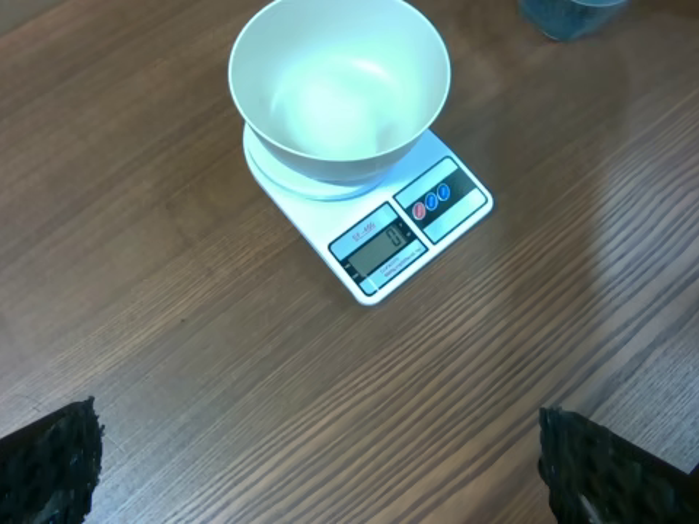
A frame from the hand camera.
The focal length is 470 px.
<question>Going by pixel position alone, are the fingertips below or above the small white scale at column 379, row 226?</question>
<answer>In the picture, the fingertips are below the small white scale at column 379, row 226.</answer>
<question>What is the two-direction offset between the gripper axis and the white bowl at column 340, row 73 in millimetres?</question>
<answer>9 millimeters right and 39 millimeters up in the gripper's frame.</answer>
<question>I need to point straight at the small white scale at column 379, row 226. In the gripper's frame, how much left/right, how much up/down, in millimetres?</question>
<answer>To center the small white scale at column 379, row 226 on the tool axis, the gripper moves 41 millimeters right and 74 millimeters down.</answer>
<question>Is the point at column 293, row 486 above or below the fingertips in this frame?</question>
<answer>In the frame, the point at column 293, row 486 is below the fingertips.</answer>
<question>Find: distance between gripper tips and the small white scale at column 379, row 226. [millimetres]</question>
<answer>About 311 millimeters straight-line.</answer>
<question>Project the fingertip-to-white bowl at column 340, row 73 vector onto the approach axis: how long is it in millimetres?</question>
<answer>Estimated 385 millimeters.</answer>
